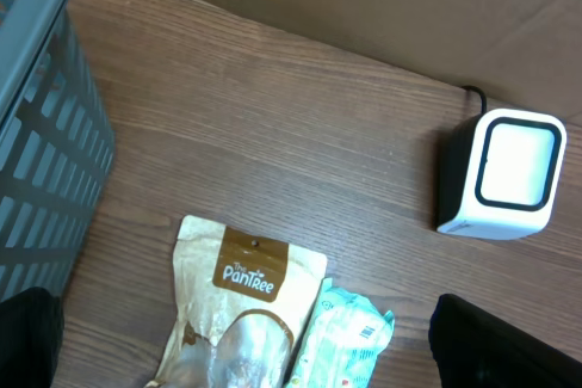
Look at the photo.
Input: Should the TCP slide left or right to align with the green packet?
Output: right
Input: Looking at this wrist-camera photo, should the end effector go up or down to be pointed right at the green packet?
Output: down
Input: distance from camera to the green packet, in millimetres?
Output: 374
